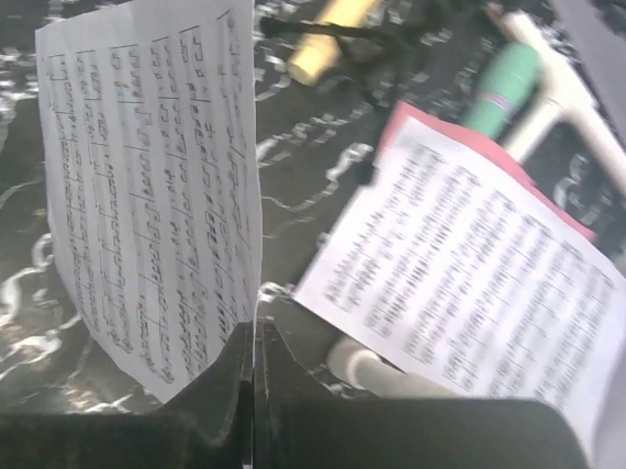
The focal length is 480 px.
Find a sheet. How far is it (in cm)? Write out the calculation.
Pixel: (457, 277)
Opposite edges: (352, 202), (619, 354)
Apparent size = √((619 − 352)² + (354 − 202)²) = 307 px
True size ≈ 30.3 cm
Depth = focal length × true size ÷ apparent size = 480 × 30.3 ÷ 307 = 47.4 cm
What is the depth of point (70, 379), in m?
0.379
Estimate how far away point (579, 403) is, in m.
0.441
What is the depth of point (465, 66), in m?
0.476
